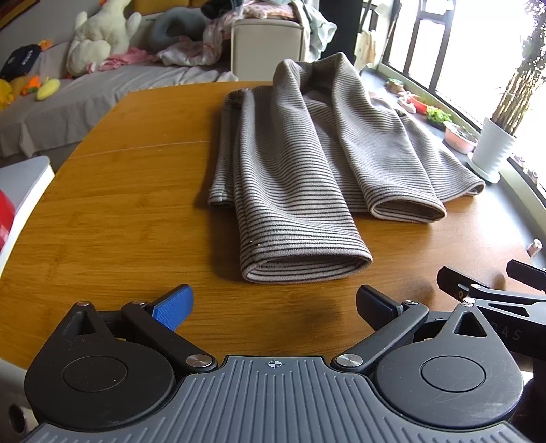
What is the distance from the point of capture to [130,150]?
0.273 meters

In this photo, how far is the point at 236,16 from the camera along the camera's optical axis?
25.46 inches

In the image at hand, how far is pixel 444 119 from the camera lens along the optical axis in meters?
1.830

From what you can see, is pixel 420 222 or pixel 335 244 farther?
pixel 420 222

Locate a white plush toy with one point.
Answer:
(99, 37)

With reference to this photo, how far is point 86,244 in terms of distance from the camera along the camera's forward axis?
6.83 inches

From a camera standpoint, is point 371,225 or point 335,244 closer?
point 335,244

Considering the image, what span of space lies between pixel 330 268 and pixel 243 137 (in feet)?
0.513

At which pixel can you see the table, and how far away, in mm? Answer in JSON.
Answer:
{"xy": [113, 218], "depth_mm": 195}

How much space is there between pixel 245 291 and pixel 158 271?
0.064 m

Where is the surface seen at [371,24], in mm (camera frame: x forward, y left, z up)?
(2757, -1478, 3032)

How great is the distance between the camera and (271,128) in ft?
0.881

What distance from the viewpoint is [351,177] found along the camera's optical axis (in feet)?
0.786

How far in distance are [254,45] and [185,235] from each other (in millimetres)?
790

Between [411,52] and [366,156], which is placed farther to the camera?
[411,52]

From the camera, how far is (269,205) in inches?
7.31

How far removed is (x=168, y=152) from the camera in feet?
0.885

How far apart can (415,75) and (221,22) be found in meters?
3.025

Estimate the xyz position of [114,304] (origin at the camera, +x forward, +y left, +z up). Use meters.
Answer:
(0.143, 0.108, -0.055)
